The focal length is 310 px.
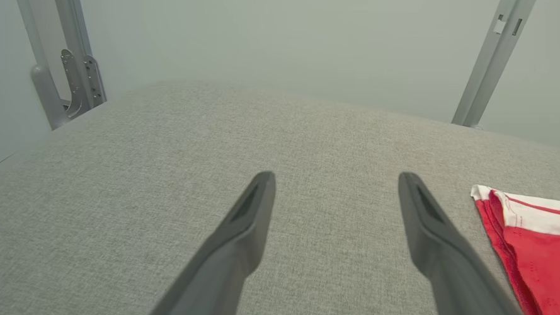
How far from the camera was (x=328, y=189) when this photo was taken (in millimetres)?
262

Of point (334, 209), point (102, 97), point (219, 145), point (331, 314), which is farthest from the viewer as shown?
point (102, 97)

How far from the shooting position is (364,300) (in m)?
0.18

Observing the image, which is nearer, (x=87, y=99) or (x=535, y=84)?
(x=535, y=84)

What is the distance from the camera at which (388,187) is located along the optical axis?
266 mm

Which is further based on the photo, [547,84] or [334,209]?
[547,84]

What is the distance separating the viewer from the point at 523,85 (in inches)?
23.69

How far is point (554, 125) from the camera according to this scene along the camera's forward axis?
2.060ft

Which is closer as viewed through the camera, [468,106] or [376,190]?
[376,190]

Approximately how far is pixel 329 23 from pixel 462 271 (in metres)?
0.66

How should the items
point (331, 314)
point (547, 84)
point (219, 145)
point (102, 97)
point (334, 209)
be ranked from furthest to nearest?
point (102, 97) → point (547, 84) → point (219, 145) → point (334, 209) → point (331, 314)

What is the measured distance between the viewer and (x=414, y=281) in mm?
193

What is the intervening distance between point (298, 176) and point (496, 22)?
0.58m

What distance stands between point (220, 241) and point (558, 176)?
1.277ft

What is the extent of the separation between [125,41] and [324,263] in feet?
2.46

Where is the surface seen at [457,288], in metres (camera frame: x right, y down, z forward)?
(0.041, 0.030, 0.065)

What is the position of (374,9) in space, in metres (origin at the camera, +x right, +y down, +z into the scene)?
(0.192, -0.302, 0.609)

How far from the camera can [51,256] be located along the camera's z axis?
20.7cm

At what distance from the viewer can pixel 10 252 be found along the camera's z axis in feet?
0.69

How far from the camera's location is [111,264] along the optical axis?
0.666ft

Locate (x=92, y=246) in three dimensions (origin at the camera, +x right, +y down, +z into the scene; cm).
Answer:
(-11.9, 5.7, 21.4)

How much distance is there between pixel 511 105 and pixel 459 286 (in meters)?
0.76

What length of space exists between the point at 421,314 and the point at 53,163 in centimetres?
30.9
